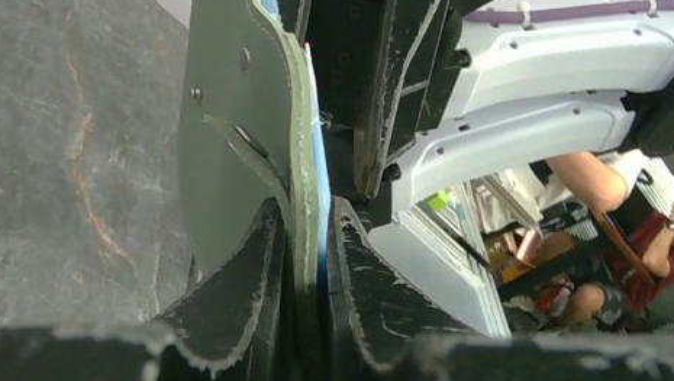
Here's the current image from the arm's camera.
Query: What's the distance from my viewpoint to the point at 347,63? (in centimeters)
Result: 24.1 cm.
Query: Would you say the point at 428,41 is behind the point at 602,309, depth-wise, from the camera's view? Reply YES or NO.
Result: NO.
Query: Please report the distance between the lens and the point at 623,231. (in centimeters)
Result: 341.4 cm.
